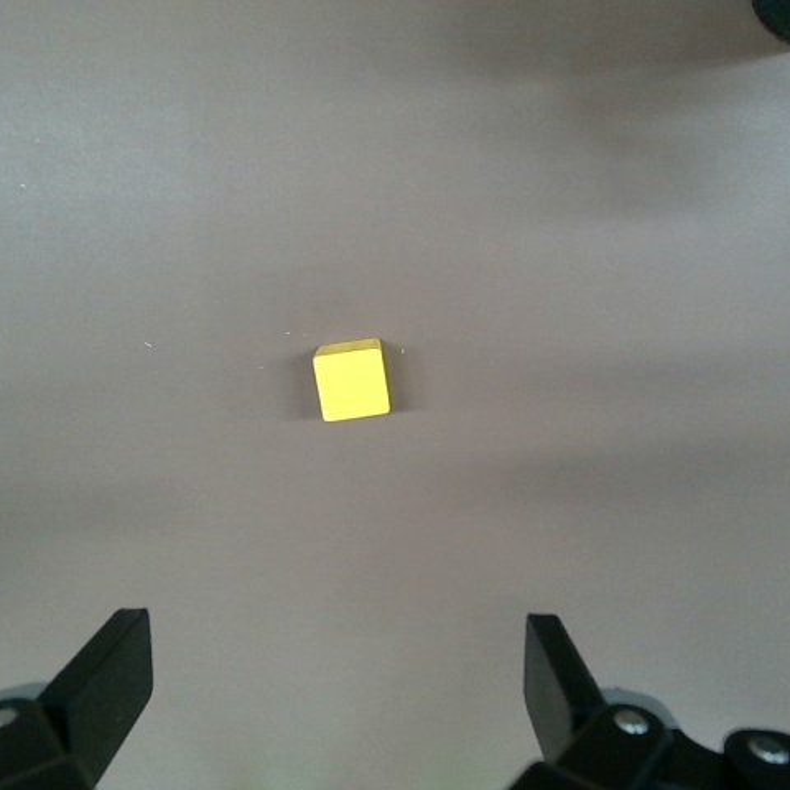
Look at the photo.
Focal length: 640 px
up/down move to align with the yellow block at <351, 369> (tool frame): up by 45 millimetres
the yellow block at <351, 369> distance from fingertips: 305 millimetres
